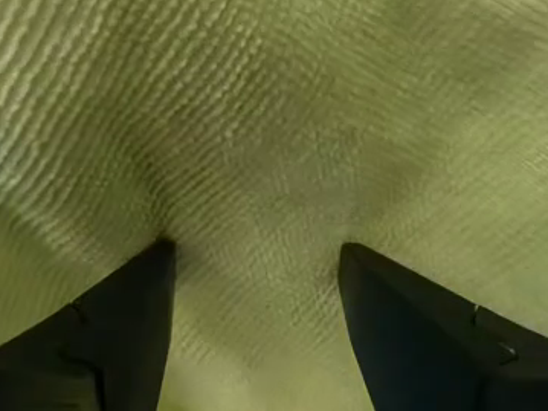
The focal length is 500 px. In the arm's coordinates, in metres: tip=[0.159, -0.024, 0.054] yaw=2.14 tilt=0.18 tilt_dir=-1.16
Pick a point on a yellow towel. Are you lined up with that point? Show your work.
Yellow towel: at (248, 103)
Going straight down, the gripper lands at: (266, 268)
Offset right in the image ≈ -0.005 m
Offset up in the image ≈ 0.037 m
Image right, in the arm's axes = (cos(yaw), sin(yaw)) = (cos(2.14), sin(2.14)) = (-0.539, 0.842)
Image up, in the arm's axes = (-sin(yaw), cos(yaw)) = (-0.842, -0.539)
Move = offset right × image right + offset up × image up = -0.005 × (-0.539, 0.842) + 0.037 × (-0.842, -0.539) = (-0.028, -0.024) m
Goal = tip + move = (0.159, -0.024) + (-0.028, -0.024) = (0.131, -0.048) m
Length of the move = √((-0.028)² + (-0.024)²) = 0.037 m
Lined up (within 0.02 m)? 0.037 ≥ 0.02, so no
